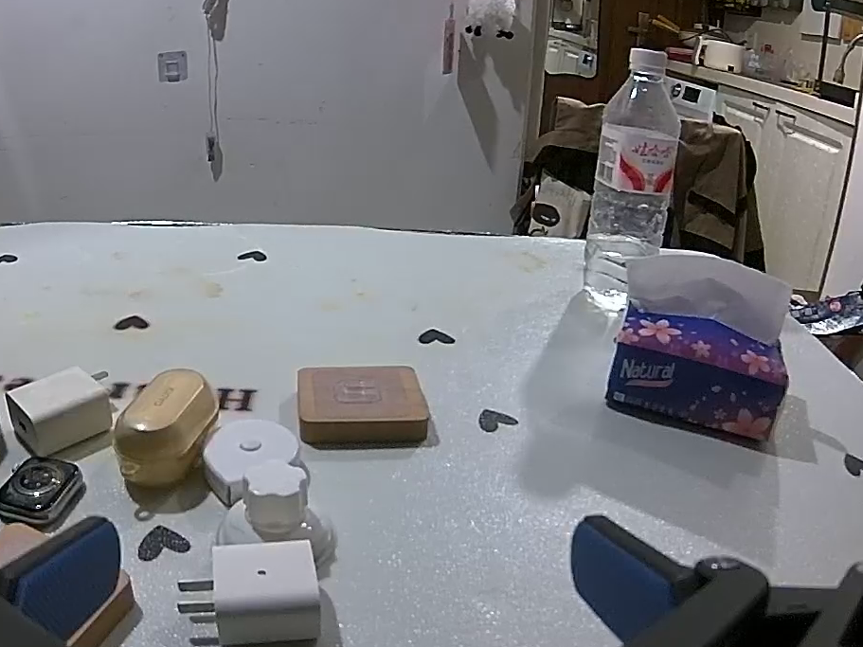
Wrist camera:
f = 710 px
After turning the image 90 degrees counterclockwise, is the brown block seen at (344, 402) above or below the white adapter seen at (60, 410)?
above
To move the blue tissue box seen at (702, 371) farther from the frame's centre, would a right or left pan of the camera help?
left
If the image were cropped to keep only x >= width / 2, would the white adapter be cut out?
yes
Suppose the lens faces north horizontally: is the blue tissue box seen at (702, 371) more to the west or east of the image centre?
east
